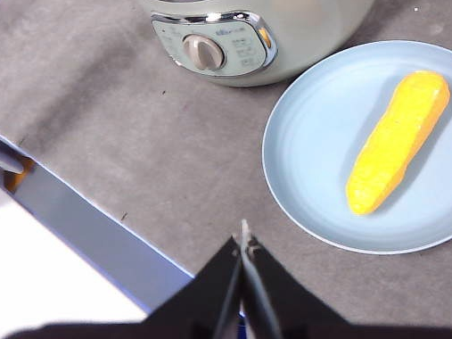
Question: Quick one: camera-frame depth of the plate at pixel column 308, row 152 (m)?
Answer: 0.37

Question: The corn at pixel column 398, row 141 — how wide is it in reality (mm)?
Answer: 37

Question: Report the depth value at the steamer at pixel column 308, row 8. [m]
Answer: 0.34

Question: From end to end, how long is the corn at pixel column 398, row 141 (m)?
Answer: 0.13

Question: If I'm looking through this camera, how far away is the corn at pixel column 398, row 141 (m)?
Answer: 0.31

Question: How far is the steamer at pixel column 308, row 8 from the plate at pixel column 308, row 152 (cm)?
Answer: 12

